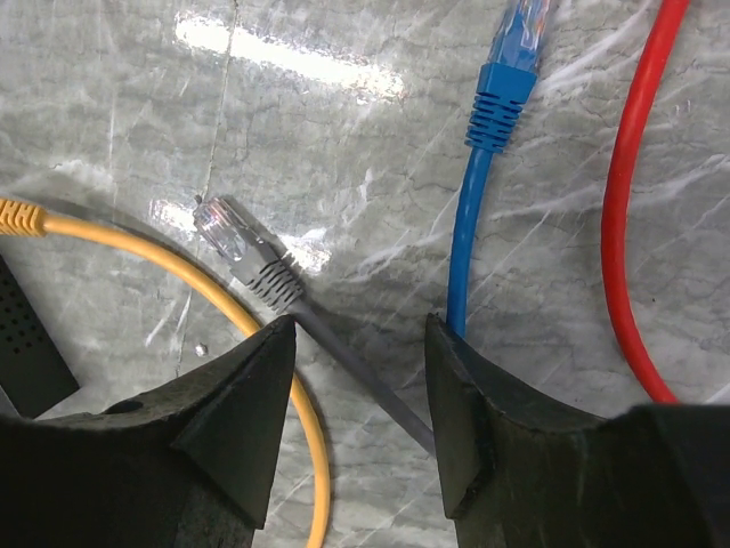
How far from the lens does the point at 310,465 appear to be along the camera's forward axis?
0.17 m

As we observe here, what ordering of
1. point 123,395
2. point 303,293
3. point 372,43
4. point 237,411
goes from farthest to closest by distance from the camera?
point 123,395 → point 303,293 → point 372,43 → point 237,411

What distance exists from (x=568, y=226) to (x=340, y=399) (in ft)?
0.32

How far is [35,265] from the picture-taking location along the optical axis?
171 mm

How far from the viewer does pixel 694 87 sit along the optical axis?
11.9cm

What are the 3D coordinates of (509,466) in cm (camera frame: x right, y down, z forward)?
(1.6, 2.3, 5.3)

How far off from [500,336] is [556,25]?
0.09 metres

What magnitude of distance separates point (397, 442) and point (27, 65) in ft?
0.60

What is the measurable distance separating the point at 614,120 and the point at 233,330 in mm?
140

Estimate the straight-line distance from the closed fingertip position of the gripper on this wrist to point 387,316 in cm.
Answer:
1.1

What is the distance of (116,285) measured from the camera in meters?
0.17

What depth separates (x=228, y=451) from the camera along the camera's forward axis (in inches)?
3.30

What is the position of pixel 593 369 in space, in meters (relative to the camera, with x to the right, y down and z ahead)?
(0.072, 0.032, 0.145)

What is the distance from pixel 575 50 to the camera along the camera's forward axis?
0.12 m

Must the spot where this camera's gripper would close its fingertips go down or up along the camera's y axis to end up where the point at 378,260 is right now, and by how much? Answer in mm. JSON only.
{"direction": "up", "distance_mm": 22}

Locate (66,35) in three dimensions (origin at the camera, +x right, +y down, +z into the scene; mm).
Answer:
(-100, -76, 144)

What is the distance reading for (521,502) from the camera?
2.27 inches

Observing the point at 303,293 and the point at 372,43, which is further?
the point at 303,293

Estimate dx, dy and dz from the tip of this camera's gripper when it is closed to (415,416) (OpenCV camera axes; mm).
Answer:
(21, 33, 12)

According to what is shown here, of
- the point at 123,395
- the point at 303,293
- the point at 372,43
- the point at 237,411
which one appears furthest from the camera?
the point at 123,395

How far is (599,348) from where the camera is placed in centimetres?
14.3

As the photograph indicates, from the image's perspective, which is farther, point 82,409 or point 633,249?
point 82,409

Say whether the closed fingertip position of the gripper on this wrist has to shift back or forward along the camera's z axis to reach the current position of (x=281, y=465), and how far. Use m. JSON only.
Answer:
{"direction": "forward", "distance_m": 0.028}

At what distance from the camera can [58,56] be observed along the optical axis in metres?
0.15

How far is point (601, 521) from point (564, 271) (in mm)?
109

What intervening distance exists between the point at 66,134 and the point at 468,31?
0.14m

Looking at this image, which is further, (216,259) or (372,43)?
(216,259)
